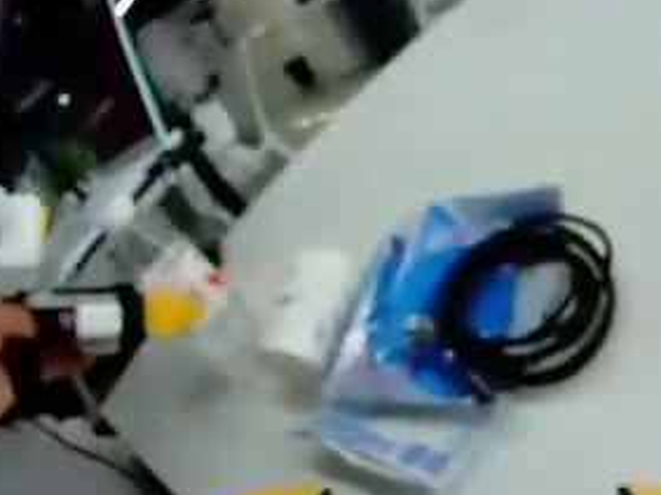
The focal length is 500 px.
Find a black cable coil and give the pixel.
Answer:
[533,299]

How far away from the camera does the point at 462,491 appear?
0.215 meters

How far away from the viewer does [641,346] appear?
0.209 metres

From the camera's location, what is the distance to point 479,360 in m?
0.238

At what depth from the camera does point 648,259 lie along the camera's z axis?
24.3cm

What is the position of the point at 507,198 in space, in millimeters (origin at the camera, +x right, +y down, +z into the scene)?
(116, -34, 314)

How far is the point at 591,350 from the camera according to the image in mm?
219

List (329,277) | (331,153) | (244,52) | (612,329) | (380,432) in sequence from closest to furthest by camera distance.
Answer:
(612,329) → (380,432) → (329,277) → (331,153) → (244,52)

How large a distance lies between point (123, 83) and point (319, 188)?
32.2 cm

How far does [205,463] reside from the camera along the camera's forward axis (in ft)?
1.153

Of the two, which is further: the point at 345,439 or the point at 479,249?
the point at 479,249

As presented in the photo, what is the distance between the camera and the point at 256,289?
19.82 inches

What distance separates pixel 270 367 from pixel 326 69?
14.216ft

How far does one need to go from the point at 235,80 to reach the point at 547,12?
4.016 ft

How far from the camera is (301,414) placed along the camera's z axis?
12.93 inches

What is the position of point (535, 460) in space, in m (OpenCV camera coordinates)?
(0.092, 0.101, 0.203)

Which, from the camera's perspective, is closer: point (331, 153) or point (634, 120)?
point (634, 120)

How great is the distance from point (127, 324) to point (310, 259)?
0.444ft
